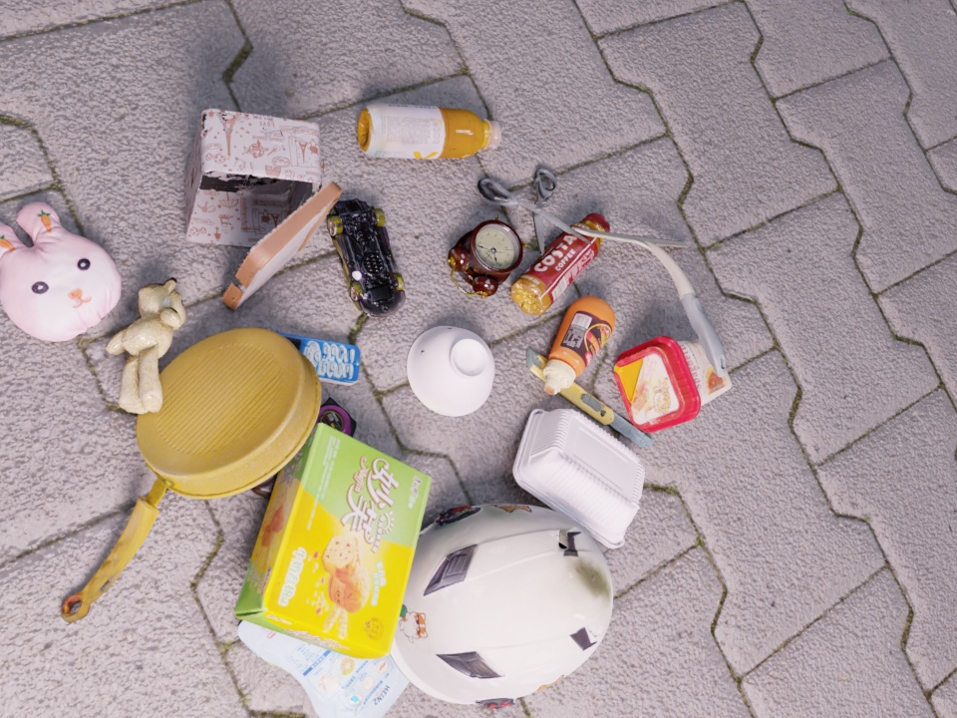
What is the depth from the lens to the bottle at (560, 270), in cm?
123.5
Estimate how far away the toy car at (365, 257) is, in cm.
113.0
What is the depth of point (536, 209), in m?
1.22
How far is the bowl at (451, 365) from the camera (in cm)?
113.2
